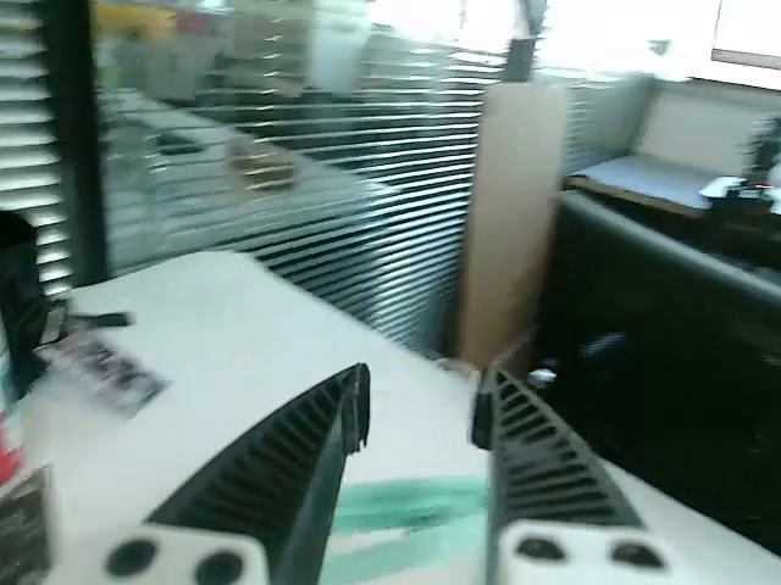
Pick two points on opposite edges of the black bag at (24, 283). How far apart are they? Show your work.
Actual size ≈ 14.4 cm
Endpoints: (24, 219), (24, 394)
Size in the image = 394 - 219 = 175 px
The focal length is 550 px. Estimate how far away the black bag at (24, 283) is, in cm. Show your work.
Depth = focal length · actual size / size in the image = 550 · 14.4 / 175 = 45.3 cm
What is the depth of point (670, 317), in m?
0.481
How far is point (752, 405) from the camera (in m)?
0.478
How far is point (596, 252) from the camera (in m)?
0.507
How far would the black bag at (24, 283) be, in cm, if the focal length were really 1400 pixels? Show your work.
Depth = focal length · actual size / size in the image = 1400 · 14.4 / 175 = 115.2 cm
